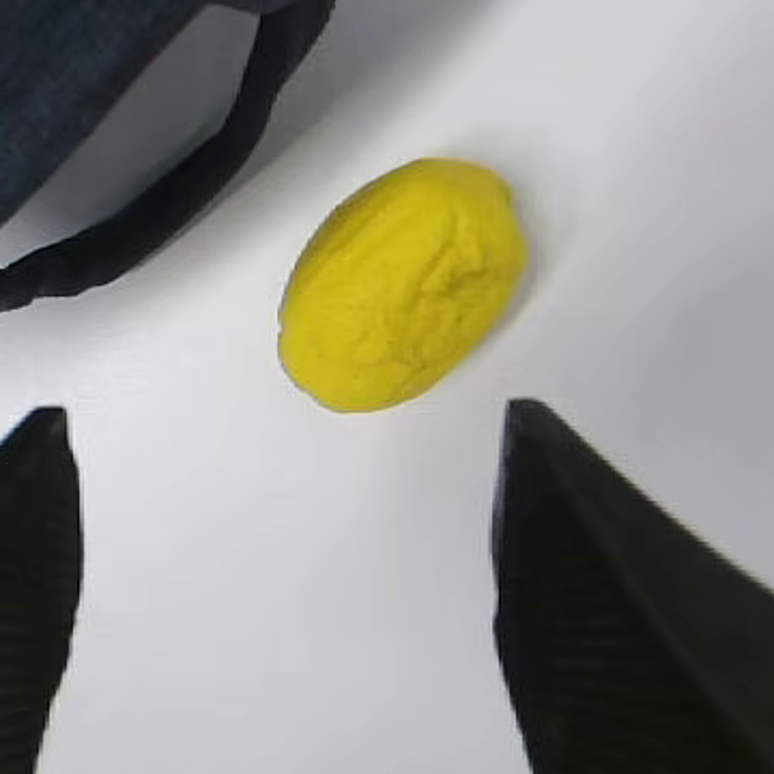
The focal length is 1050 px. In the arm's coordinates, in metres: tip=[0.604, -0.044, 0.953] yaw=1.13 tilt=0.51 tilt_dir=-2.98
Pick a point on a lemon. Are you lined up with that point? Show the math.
Lemon: at (405, 287)
Going straight down, the gripper lands at: (431, 360)
Offset right in the picture ≈ -0.005 m
Offset up in the picture ≈ 0.018 m
Picture right, in the arm's axes = (cos(yaw), sin(yaw)) = (cos(1.13), sin(1.13)) = (0.427, 0.904)
Picture up, in the arm's axes = (-sin(yaw), cos(yaw)) = (-0.904, 0.427)
Move = offset right · picture right + offset up · picture up = -0.005 · (0.427, 0.904) + 0.018 · (-0.904, 0.427) = (-0.018, 0.003) m
Target = tip + move = (0.604, -0.044) + (-0.018, 0.003) = (0.586, -0.041) m
Distance to move = √((-0.018)² + 0.003²) = 0.018 m
Lined up (within 0.02 m)? 0.018 < 0.02, so yes
